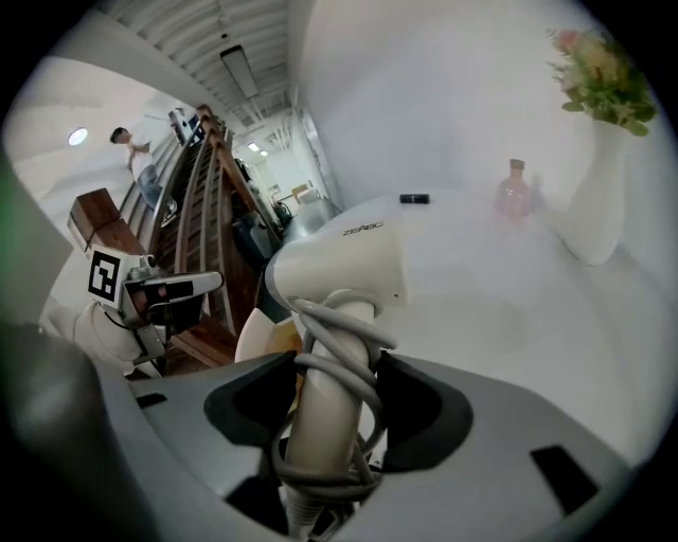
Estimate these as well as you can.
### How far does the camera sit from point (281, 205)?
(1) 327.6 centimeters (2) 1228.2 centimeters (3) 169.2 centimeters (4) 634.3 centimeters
(1) 327.6 centimeters

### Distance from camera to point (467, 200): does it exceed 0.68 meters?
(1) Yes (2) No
(2) No

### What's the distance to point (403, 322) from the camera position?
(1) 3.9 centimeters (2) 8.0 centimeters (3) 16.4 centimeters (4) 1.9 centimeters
(3) 16.4 centimeters

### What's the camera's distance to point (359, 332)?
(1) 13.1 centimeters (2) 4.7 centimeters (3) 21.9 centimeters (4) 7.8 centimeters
(4) 7.8 centimeters

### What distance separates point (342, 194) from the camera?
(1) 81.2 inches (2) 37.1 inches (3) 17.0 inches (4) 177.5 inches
(1) 81.2 inches

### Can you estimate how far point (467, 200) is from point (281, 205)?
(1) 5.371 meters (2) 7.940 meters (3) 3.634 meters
(3) 3.634 meters

